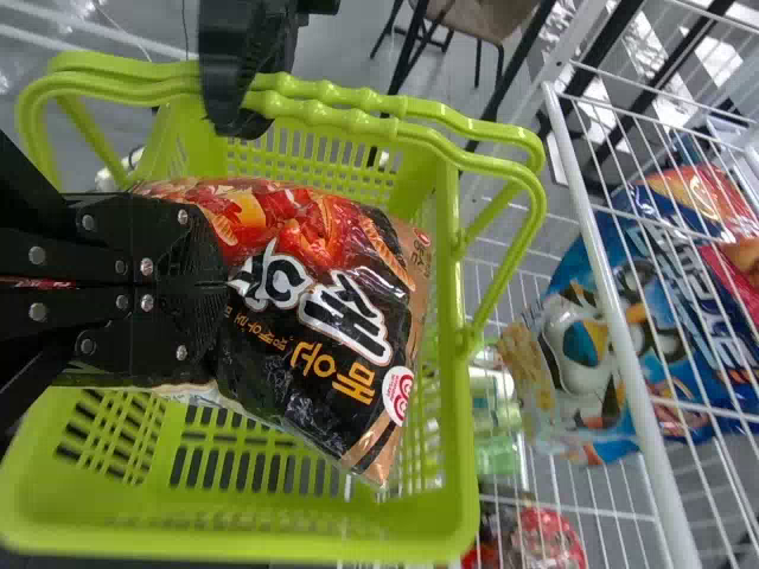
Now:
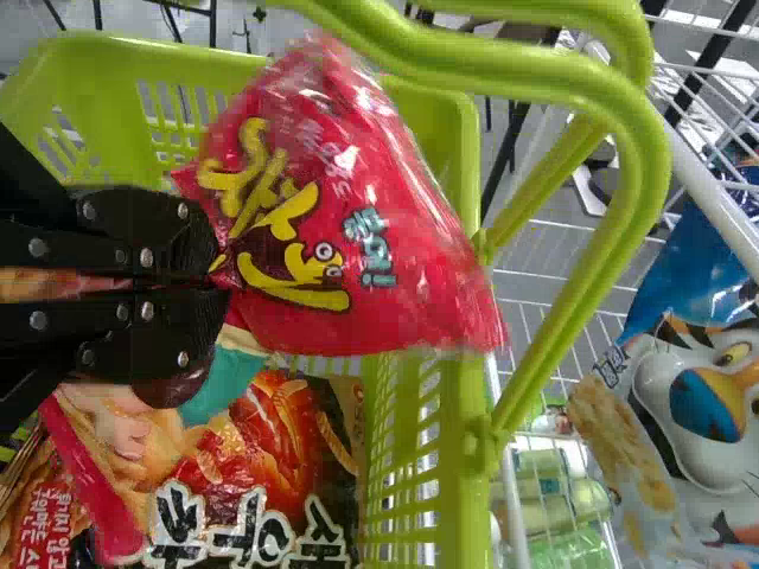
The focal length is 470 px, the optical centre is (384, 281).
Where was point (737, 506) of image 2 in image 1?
[588, 406]
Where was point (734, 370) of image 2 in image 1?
[604, 323]
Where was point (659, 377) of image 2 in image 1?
[559, 324]
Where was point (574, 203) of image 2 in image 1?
[546, 173]
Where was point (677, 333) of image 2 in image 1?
[576, 295]
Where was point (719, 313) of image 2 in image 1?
hidden
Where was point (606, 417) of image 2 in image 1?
[522, 350]
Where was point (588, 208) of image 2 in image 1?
[557, 176]
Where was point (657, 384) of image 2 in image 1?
[557, 329]
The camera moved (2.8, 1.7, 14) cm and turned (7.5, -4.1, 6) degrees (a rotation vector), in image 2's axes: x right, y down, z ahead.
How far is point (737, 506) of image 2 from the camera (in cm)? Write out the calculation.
In image 1: (588, 406)
Lens distortion: small
Corrected for the turn = (588, 406) rotated by (-7.5, 4.1, -6) degrees = (656, 454)
Shift in x = 656 - 737 = -81 px
Pixels from centre = 656 - 384 = 272 px
Depth = (focal length * move right - pixels from centre * move ahead) / shift = (470 * 2.8 - 272 * 14) / (-81) = (1316 - 3808) / (-81) = -2492 / (-81) = 30.8 cm
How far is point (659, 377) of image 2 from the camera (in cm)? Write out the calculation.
In image 1: (559, 324)
Lens distortion: small
Corrected for the turn = (559, 324) rotated by (-7.5, 4.1, -6) degrees = (609, 368)
Shift in x = 609 - 659 = -50 px
Pixels from centre = 609 - 384 = 225 px
Depth = (focal length * move right - pixels from centre * move ahead) / shift = (470 * 2.8 - 225 * 14) / (-50) = (1316 - 3150) / (-50) = -1834 / (-50) = 36.7 cm
